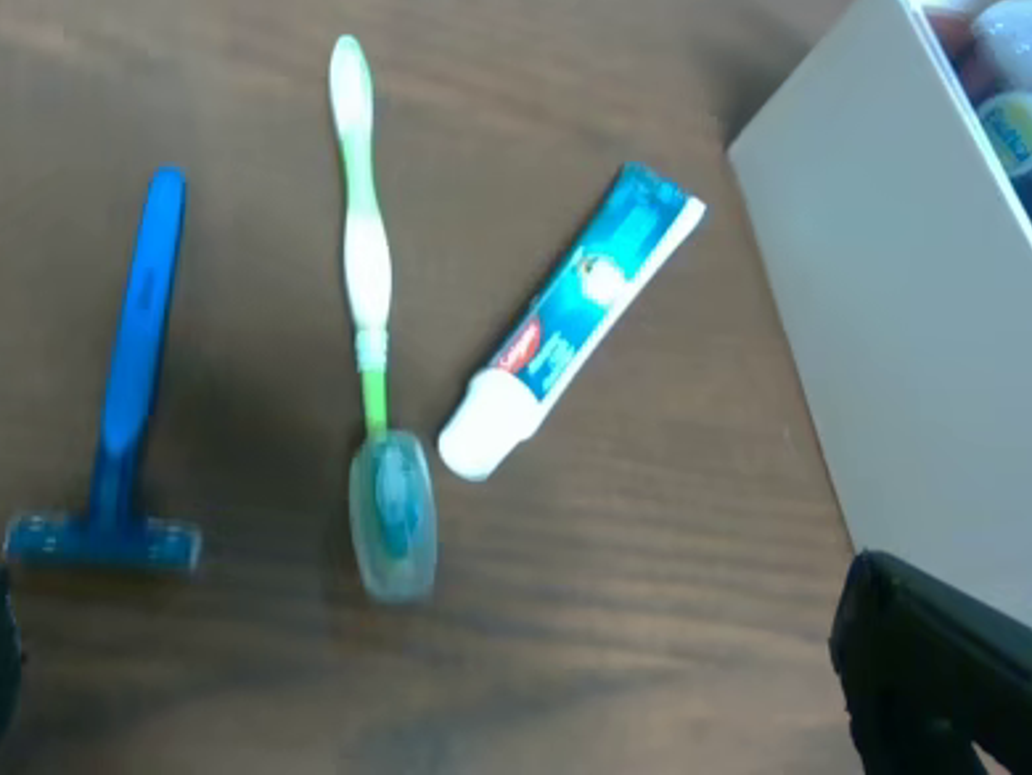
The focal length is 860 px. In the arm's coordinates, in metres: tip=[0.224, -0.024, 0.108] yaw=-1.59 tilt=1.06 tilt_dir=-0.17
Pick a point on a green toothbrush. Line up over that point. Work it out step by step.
Green toothbrush: at (392, 514)
Going straight down, the gripper lands at: (257, 733)
Error right in the image ≈ 0.024 m
Error up in the image ≈ 0.045 m
Image right, in the arm's axes = (cos(yaw), sin(yaw)) = (cos(-1.59), sin(-1.59)) = (-0.019, -1.000)
Image up, in the arm's axes = (-sin(yaw), cos(yaw)) = (1.000, -0.019)
Move = error right × image right + error up × image up = 0.024 × (-0.019, -1.000) + 0.045 × (1.000, -0.019) = (0.045, -0.025) m
Target = tip + move = (0.224, -0.024) + (0.045, -0.025) = (0.269, -0.049) m
Distance to move = √(0.045² + (-0.025)²) = 0.051 m
Already lined up (within 0.02 m)? 0.051 ≥ 0.02, so no
